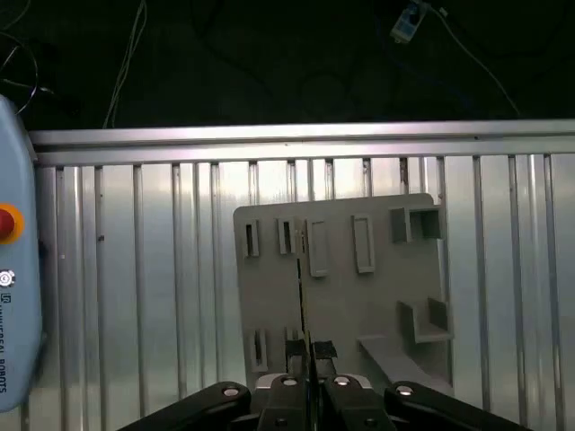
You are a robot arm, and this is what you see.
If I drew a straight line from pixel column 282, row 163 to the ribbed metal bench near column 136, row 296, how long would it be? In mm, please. 202 millimeters
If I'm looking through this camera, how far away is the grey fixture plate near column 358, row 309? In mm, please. 358 millimeters
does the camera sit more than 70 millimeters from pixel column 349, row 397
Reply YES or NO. YES
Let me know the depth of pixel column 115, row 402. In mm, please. 356 millimeters
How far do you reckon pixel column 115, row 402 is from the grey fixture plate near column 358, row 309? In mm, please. 264 millimeters
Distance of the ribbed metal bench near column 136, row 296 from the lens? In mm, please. 360 millimeters
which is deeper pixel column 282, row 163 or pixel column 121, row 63 Pixel column 121, row 63
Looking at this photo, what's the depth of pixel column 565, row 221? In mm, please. 376 millimeters
